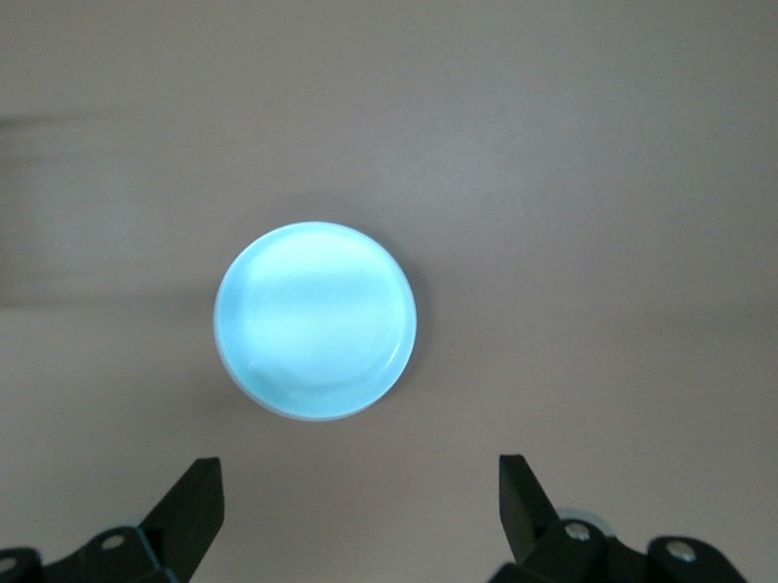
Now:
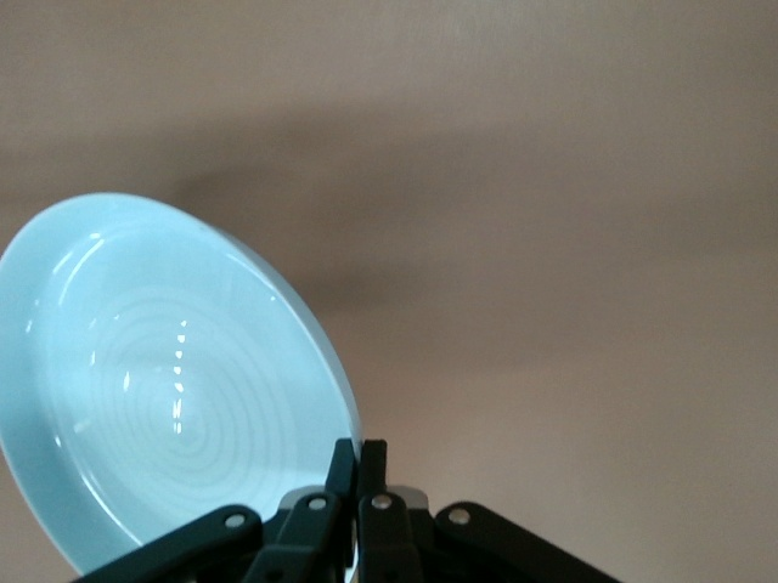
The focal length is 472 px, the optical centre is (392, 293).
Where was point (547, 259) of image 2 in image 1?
[454, 363]
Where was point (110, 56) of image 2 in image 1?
[149, 210]
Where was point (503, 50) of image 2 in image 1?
[413, 216]
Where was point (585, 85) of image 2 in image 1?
[470, 239]
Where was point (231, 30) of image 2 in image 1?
[232, 197]
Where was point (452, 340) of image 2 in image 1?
[383, 428]
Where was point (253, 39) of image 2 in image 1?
[246, 203]
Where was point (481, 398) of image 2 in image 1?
[409, 483]
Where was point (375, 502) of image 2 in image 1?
on the gripper
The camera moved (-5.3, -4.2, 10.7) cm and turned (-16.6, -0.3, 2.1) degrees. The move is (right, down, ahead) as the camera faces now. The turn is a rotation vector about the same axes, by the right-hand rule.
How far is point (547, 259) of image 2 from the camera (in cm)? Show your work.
In image 1: (454, 363)
Lens distortion: small
Without the rotation = (454, 363) rotated by (16.6, 0.3, -2.1) degrees = (457, 223)
Disparity in x = 457 - 547 = -90 px
Pixels from centre = 457 - 392 = 65 px
Depth = (focal length * move right - pixels from centre * move ahead) / disparity = (472 * (-5.3) - 65 * 10.7) / (-90) = (-2501.6 - 695.5) / (-90) = -3197.1 / (-90) = 35.5 cm
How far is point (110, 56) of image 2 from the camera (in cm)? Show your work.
In image 1: (149, 210)
Lens distortion: small
Without the rotation = (149, 210) rotated by (16.6, 0.3, -2.1) degrees = (123, 68)
Disparity in x = 123 - 110 = 13 px
Pixels from centre = 123 - 392 = -269 px
Depth = (focal length * move right - pixels from centre * move ahead) / disparity = (472 * (-5.3) - (-269) * 10.7) / 13 = (-2501.6 - (-2878.3)) / 13 = 376.7 / 13 = 29.0 cm
